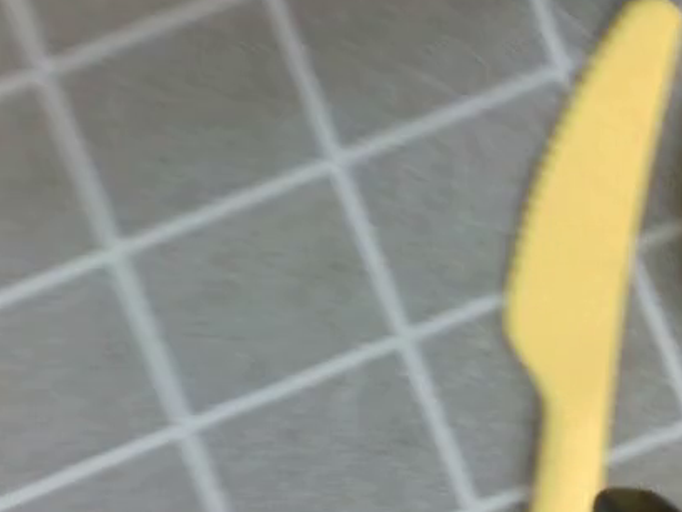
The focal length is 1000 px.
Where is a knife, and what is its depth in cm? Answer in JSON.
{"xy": [567, 282], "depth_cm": 21.5}
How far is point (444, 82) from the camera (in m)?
0.216
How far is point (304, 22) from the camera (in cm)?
21.7
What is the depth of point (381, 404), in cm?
21.8
